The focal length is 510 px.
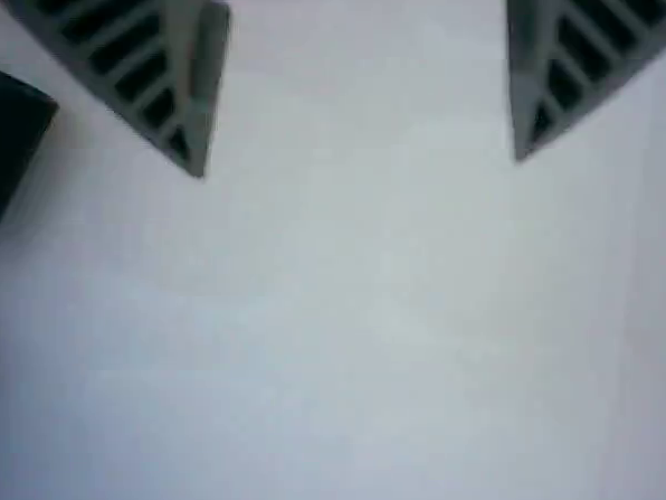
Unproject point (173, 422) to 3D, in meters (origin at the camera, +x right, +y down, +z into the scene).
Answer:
(-0.076, 0.082, 0.243)

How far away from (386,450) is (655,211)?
0.171 meters

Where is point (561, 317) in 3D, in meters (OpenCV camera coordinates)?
(0.109, 0.032, 0.244)

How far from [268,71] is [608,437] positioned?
240 mm

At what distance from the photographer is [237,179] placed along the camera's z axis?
252 millimetres

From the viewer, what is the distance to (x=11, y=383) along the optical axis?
0.246 meters

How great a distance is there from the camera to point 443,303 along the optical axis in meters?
0.246

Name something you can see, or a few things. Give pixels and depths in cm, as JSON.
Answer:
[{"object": "white sheet", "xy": [360, 358], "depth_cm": 24.4}]

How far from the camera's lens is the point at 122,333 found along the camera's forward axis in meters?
0.247

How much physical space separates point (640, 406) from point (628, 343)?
2.9 cm

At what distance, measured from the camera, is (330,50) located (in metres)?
0.256

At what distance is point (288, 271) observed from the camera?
24.8 centimetres

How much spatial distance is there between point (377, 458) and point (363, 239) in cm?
10.3

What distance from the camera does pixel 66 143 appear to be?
0.254 m

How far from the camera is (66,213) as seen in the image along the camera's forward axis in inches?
9.90
